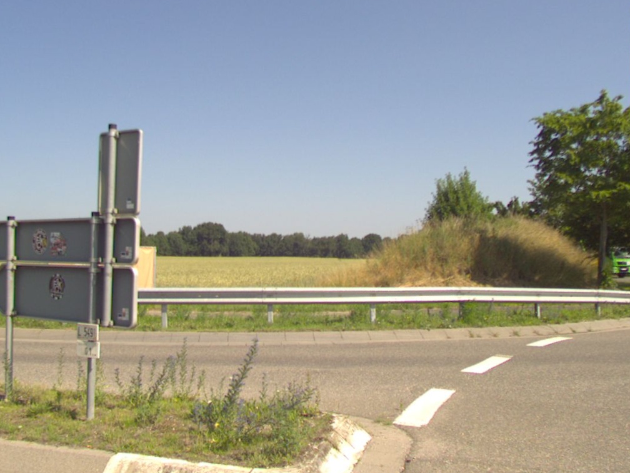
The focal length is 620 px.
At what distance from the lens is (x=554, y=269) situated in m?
27.4

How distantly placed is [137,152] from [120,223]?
54 centimetres

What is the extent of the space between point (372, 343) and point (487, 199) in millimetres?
36101

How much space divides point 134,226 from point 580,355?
24.7 ft

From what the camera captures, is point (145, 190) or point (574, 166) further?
point (574, 166)

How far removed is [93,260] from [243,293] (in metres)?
6.88

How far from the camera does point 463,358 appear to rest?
9.29 m

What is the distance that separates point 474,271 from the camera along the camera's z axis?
25.7 metres

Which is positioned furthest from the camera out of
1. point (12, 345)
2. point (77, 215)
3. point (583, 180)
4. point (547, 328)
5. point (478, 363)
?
point (583, 180)

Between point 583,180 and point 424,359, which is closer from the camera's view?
point 424,359

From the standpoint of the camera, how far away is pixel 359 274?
84.2 ft

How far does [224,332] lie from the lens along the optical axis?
1098 cm

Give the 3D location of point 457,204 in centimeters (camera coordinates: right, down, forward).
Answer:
(971, -210, 4425)

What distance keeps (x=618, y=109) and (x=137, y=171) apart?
22717 mm

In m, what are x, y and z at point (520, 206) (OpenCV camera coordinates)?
(20.79, -2.91, 66.09)

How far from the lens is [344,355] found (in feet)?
31.3

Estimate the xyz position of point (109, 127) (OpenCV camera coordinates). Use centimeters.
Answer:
(-154, -79, 456)

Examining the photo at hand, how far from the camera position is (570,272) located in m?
28.8

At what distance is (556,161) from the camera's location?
86.6 ft

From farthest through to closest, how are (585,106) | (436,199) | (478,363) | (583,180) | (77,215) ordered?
(436,199), (585,106), (583,180), (478,363), (77,215)

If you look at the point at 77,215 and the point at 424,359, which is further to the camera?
the point at 424,359

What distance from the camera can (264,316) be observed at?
13.8 metres

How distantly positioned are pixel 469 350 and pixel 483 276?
1631 centimetres
